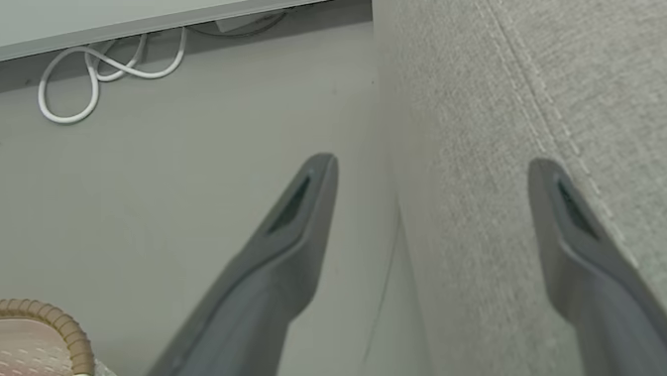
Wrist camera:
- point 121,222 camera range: 0.58 m.
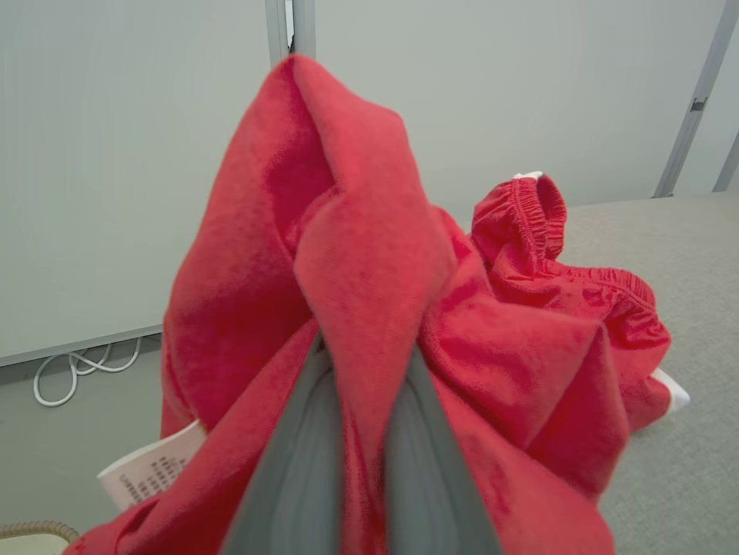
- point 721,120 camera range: 0.95 m.
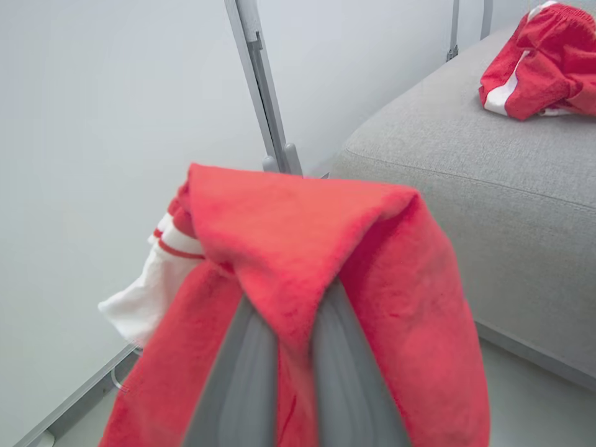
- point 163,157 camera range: 0.55 m.
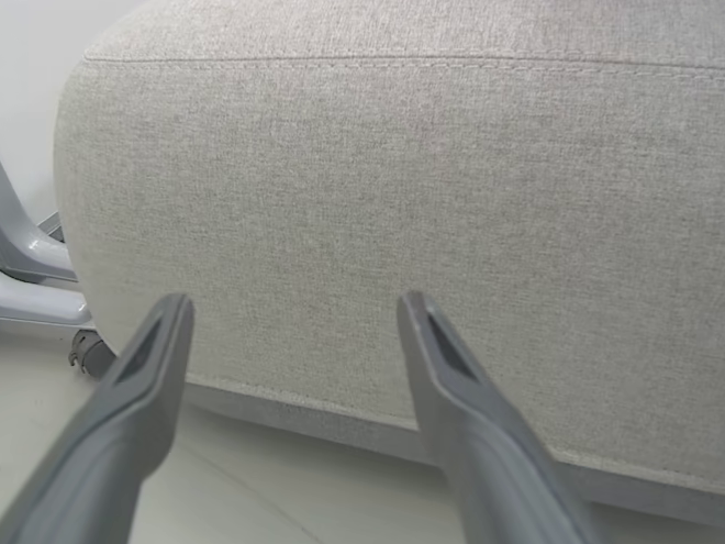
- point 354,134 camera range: 0.25 m.
